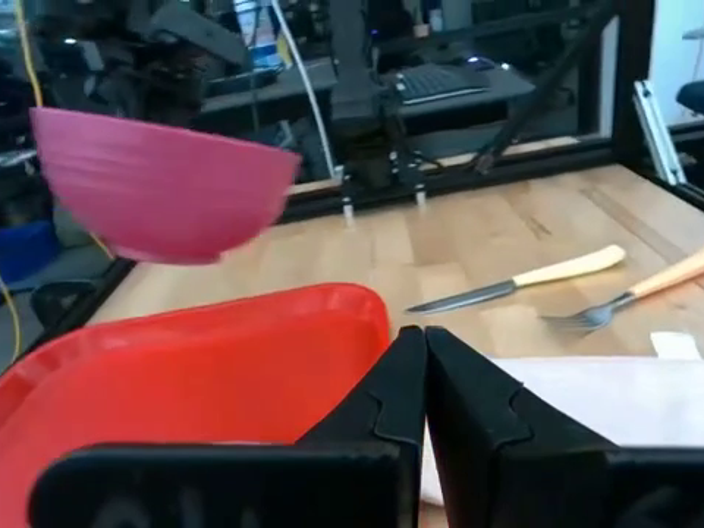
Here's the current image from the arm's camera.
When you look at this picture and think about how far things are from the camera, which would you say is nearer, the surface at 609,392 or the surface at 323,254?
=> surface at 609,392
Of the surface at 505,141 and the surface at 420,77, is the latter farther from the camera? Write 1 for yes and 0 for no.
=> 1
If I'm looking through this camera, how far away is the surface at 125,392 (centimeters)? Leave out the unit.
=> 42.0
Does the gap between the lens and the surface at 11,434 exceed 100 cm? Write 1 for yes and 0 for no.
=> 0
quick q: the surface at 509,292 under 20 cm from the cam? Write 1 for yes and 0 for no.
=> 0
